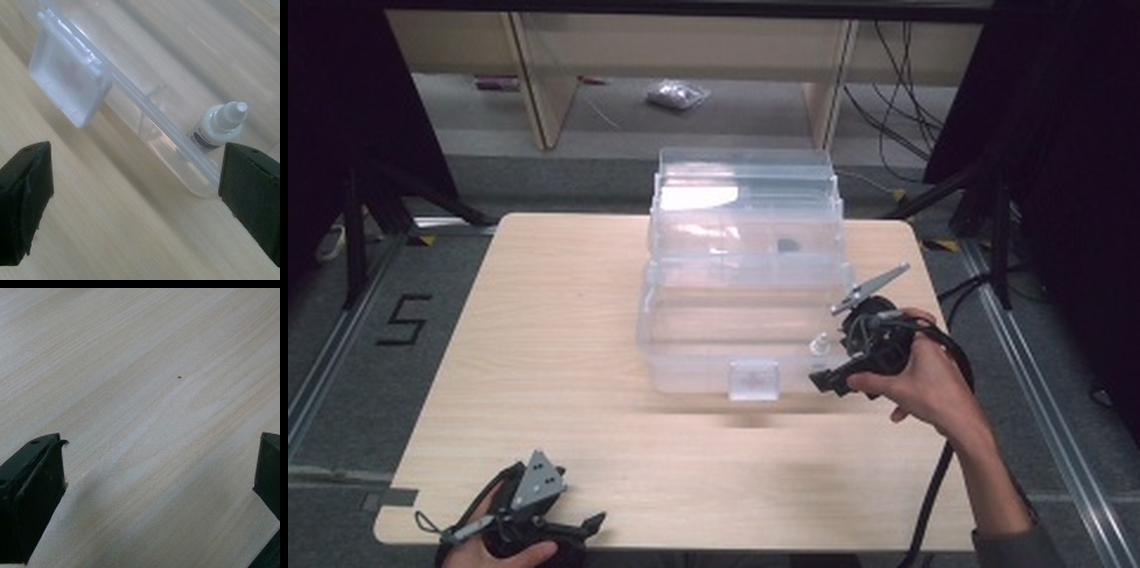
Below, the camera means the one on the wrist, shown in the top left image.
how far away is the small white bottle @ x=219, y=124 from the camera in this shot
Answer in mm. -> Looks like 177mm.
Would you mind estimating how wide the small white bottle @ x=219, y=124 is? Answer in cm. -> I'd estimate 2.7cm.
